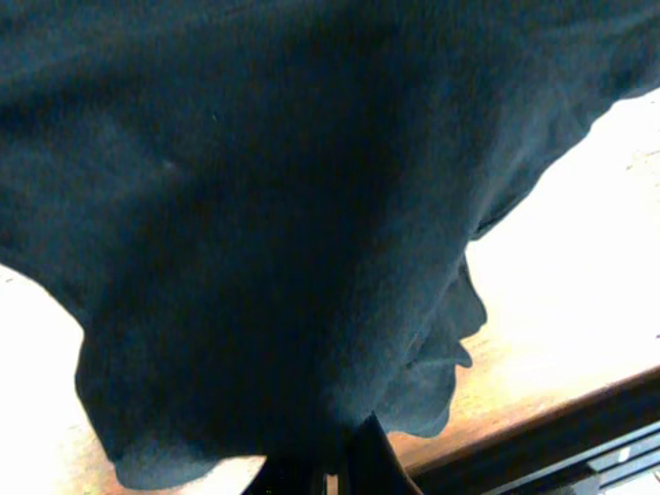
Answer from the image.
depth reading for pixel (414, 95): 0.104 metres
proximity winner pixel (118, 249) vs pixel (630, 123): pixel (118, 249)
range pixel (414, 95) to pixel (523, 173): 0.048 metres
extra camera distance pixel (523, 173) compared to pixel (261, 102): 0.027 metres
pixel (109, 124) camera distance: 0.098 metres
